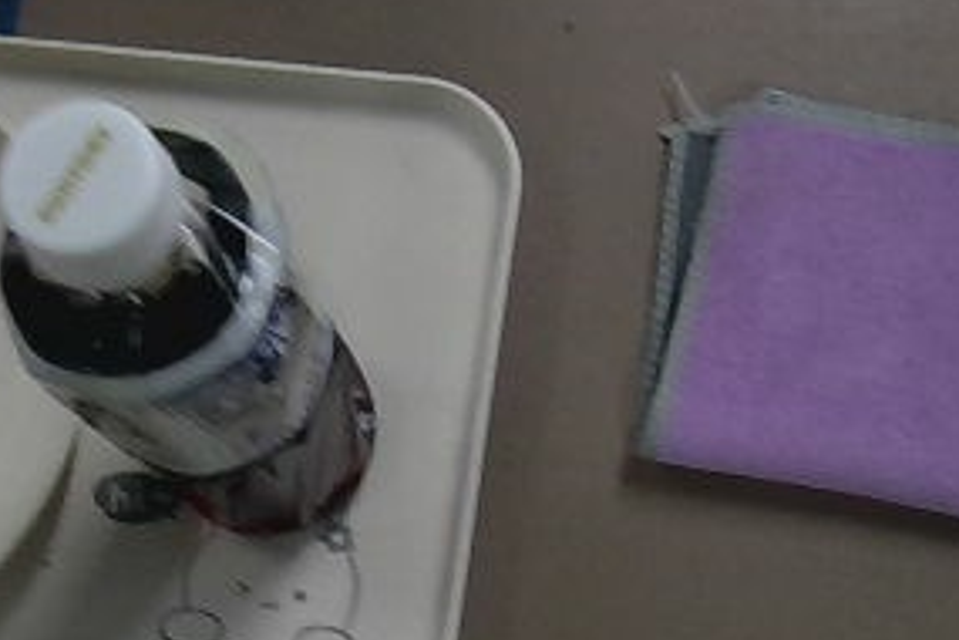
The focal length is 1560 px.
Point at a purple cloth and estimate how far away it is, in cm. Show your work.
Pixel: (893, 331)
Opposite edges: (865, 492), (932, 127)
Apparent size = sqrt((932 - 865)^2 + (492 - 127)^2) = 371 px
True size ≈ 11.5 cm
Distance from the camera = focal length * true size / apparent size = 1560 * 11.5 / 371 = 48.4 cm
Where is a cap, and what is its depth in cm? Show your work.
Pixel: (92, 197)
Opposite edges: (50, 112), (136, 284)
Apparent size = sqrt((136 - 50)^2 + (284 - 112)^2) = 192 px
True size ≈ 3.8 cm
Distance from the camera = focal length * true size / apparent size = 1560 * 3.8 / 192 = 30.9 cm
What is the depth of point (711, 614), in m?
0.458
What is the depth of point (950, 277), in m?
0.458
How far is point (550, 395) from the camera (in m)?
0.475
